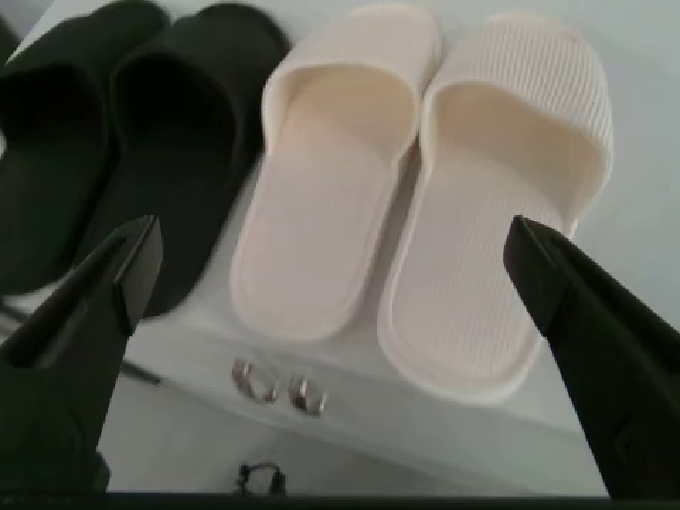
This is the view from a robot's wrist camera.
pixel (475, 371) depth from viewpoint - 232 millimetres
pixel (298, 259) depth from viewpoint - 270 millimetres
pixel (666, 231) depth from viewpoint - 270 millimetres
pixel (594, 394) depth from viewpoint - 92 millimetres
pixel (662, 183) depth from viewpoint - 284 millimetres
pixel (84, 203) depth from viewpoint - 308 millimetres
